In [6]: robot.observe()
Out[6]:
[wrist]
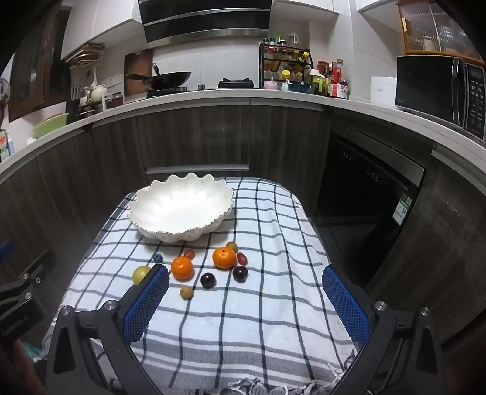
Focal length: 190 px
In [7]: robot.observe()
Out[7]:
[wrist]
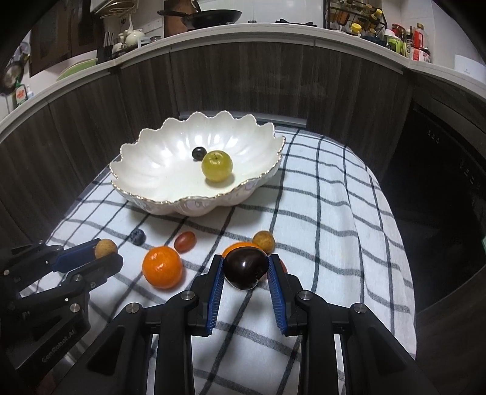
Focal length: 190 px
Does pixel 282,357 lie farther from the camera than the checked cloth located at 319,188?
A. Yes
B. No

B.

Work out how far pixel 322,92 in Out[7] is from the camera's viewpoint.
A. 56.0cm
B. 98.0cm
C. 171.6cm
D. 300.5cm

A.

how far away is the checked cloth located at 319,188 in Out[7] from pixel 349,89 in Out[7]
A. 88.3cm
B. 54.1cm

B.

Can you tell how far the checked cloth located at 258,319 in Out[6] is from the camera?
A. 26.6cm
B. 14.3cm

A.

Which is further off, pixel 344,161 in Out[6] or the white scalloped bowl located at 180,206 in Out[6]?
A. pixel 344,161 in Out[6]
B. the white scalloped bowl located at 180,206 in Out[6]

A.

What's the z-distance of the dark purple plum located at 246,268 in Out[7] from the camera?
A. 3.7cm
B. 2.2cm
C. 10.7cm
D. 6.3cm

C.

